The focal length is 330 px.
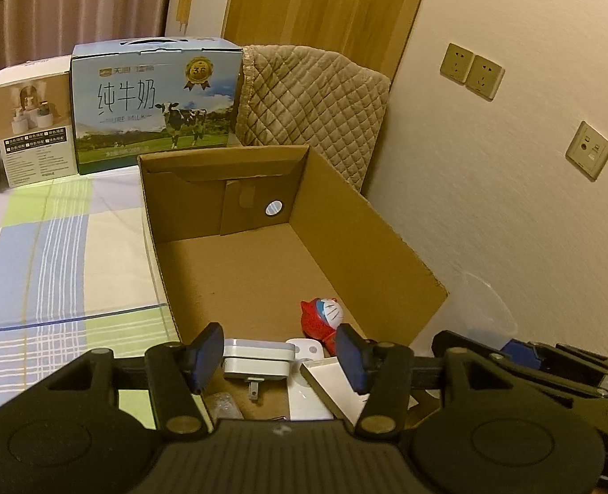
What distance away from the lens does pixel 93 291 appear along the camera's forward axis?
31.8cm

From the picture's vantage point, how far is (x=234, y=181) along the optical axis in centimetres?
38.2

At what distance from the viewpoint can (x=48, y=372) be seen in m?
0.234

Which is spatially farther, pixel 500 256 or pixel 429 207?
pixel 429 207

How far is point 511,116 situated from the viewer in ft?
1.916

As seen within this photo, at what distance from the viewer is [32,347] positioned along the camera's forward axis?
24.4 centimetres

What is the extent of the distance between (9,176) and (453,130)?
0.934 metres

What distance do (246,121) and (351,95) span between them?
27.2cm

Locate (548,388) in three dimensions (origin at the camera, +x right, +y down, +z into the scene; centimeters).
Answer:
(10.6, 5.9, 10.3)

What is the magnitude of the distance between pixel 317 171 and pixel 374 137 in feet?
1.690

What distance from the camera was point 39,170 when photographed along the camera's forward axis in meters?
0.397

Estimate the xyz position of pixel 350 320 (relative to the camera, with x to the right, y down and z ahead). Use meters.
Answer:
(0.056, 0.087, 0.386)

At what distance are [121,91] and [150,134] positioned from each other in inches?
3.74

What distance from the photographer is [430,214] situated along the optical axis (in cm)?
84.2

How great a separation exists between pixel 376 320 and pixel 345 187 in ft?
0.495

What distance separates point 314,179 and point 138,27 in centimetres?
127.8

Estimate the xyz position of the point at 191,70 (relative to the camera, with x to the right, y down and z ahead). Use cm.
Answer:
(-17.1, -27.7, 44.4)

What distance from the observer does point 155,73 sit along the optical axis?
41.3 cm

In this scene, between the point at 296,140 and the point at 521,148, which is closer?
the point at 521,148

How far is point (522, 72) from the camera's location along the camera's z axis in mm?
526

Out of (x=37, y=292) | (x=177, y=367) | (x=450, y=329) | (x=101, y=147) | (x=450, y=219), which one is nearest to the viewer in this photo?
(x=177, y=367)

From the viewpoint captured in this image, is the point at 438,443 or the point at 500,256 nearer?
the point at 438,443

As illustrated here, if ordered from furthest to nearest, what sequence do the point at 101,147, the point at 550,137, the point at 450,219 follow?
1. the point at 450,219
2. the point at 550,137
3. the point at 101,147
